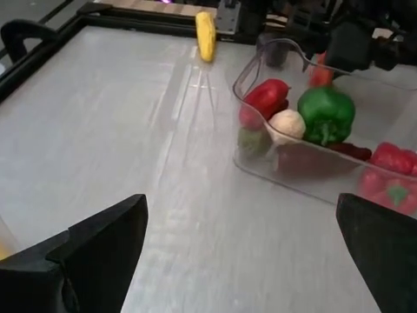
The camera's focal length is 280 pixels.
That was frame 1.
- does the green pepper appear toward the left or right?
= right
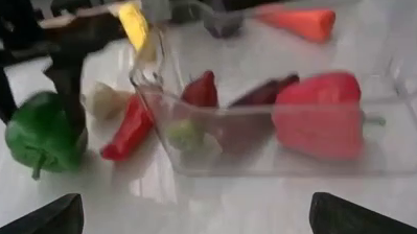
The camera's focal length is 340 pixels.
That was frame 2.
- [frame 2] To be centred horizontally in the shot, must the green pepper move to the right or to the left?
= right
